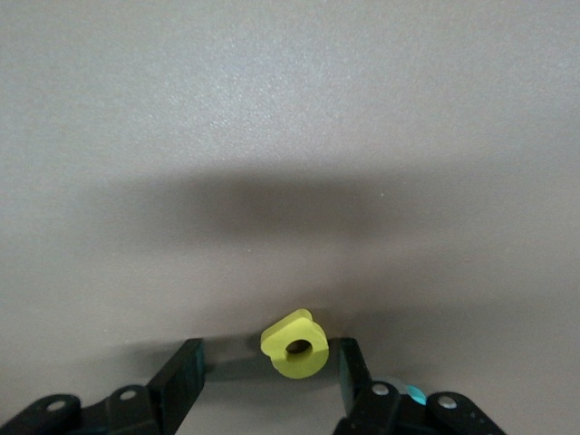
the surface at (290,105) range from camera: 13.2cm
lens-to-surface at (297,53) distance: 12.9cm
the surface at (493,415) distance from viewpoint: 16.2cm
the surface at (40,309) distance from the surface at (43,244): 2.8cm
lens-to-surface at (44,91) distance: 12.8cm
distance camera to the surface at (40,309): 14.4cm
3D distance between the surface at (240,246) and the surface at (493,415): 14.1cm
